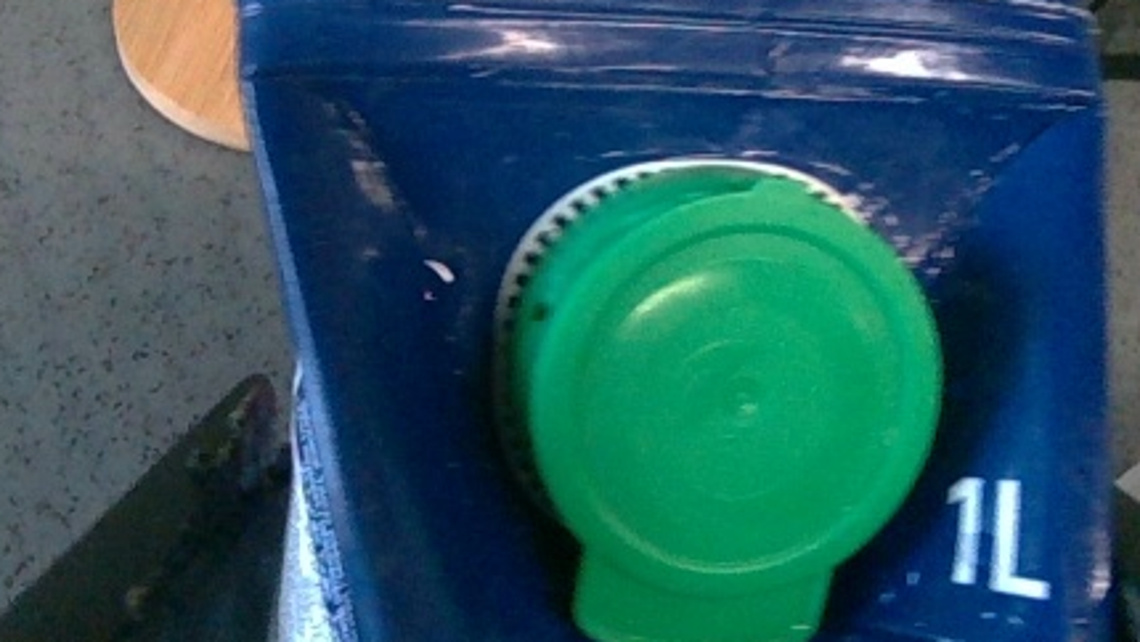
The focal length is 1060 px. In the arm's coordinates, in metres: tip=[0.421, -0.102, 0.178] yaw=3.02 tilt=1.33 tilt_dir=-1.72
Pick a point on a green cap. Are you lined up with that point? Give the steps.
Green cap: pixel (717, 404)
Where the gripper would land if it went straight down: (583, 390)
Offset right in the image ~ 0.001 m
Offset up in the image ~ -0.022 m
Image right, in the arm's axes = (cos(yaw), sin(yaw)) = (cos(3.02), sin(3.02)) = (-0.993, 0.121)
Image up, in the arm's axes = (-sin(yaw), cos(yaw)) = (-0.121, -0.993)
Move = offset right * image right + offset up * image up = 0.001 * (-0.993, 0.121) + (-0.022) * (-0.121, -0.993) = (0.002, 0.022) m
Goal = tip + move = (0.421, -0.102) + (0.002, 0.022) = (0.423, -0.080) m
Length of the move = sqrt(0.002**2 + 0.022**2) = 0.022 m
Lined up (within 0.02 m)? 0.022 >= 0.02, so no
